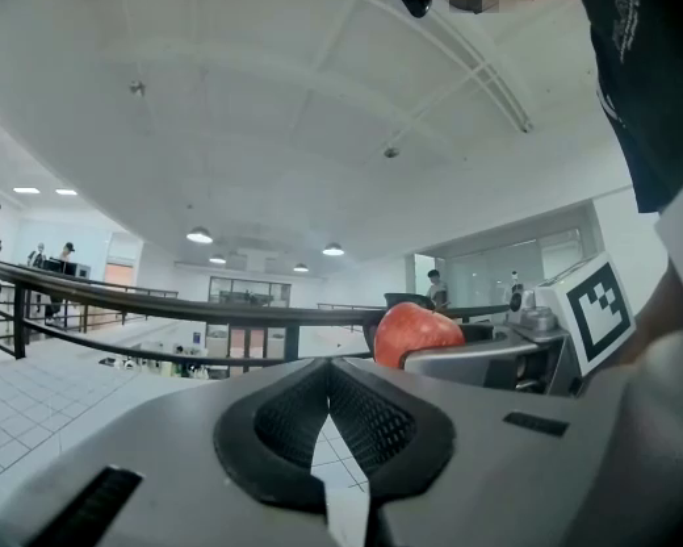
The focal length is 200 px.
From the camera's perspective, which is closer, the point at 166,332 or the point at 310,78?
the point at 310,78

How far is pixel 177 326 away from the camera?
5718mm

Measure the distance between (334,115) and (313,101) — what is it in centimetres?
35.5

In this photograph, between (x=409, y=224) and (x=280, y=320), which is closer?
(x=280, y=320)

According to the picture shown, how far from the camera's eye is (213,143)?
2539 millimetres

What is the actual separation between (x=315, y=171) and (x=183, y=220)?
4.002 m

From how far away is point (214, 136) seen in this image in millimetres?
2389

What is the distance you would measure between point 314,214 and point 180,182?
10.713 feet

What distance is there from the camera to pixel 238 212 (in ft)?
14.795

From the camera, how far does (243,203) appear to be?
416.5 cm

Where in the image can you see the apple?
(419, 329)

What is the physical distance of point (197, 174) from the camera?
3.130m

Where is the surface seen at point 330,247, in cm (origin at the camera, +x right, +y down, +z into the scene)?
(-27.0, -62.7, 480.6)

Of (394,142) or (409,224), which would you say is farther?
(409,224)

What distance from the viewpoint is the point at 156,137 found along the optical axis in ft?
6.766

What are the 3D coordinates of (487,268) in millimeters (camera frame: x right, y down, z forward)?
(3708, -69, 4468)

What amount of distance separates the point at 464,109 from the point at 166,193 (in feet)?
19.328

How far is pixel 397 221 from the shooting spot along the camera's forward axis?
4.392 meters
